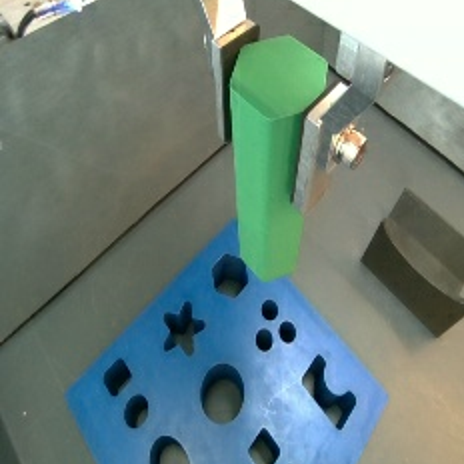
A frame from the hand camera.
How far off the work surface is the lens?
about 38cm
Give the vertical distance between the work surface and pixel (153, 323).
about 5cm
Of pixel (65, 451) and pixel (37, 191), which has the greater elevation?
pixel (37, 191)
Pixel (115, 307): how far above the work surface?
about 0cm
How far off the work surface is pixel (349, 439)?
about 5cm
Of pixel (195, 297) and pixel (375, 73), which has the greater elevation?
pixel (375, 73)
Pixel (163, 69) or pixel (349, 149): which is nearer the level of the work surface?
pixel (163, 69)
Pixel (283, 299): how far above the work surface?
about 5cm
